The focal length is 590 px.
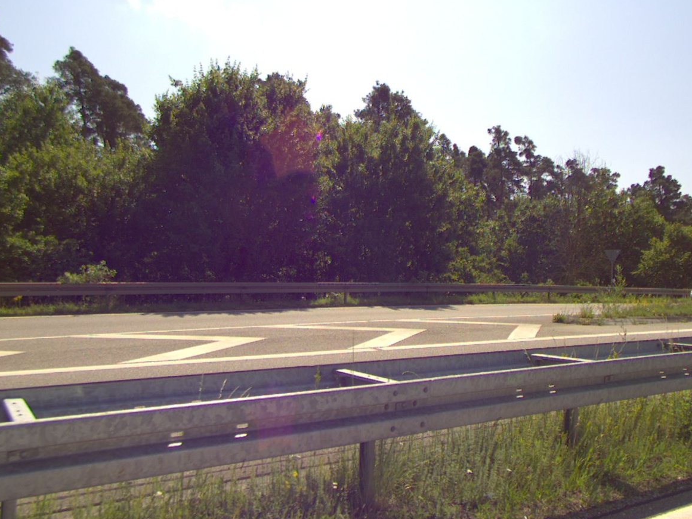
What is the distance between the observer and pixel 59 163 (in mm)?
21173

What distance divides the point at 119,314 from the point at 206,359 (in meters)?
6.36

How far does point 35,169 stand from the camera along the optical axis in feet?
66.6

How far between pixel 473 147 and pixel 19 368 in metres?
74.2

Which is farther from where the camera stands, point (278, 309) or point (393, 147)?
point (393, 147)

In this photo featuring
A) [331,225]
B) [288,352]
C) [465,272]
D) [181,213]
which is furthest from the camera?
[465,272]

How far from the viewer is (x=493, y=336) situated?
38.0 feet

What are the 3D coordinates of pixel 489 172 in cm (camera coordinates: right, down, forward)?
(1651, -974, 6960)

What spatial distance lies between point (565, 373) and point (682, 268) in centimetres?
4792

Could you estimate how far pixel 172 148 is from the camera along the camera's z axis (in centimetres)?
1999

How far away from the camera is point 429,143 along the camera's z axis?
83.8 feet

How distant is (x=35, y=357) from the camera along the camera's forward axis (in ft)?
25.5

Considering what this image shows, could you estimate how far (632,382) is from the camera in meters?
4.62

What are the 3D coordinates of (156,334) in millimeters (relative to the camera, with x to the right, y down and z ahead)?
(-3353, 1271, 10150)

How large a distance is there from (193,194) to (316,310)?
22.6 ft

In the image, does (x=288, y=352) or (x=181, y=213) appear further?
(x=181, y=213)

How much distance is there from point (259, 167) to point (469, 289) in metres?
11.9

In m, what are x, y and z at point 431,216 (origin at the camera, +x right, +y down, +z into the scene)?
(3.80, -1.87, 26.88)

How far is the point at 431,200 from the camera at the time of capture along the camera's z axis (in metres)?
26.5

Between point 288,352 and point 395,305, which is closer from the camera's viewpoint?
point 288,352

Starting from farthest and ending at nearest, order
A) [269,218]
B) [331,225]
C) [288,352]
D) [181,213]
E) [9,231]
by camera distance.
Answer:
[331,225] → [269,218] → [181,213] → [9,231] → [288,352]

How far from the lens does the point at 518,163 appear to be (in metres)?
66.1

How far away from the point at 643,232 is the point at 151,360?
186 ft
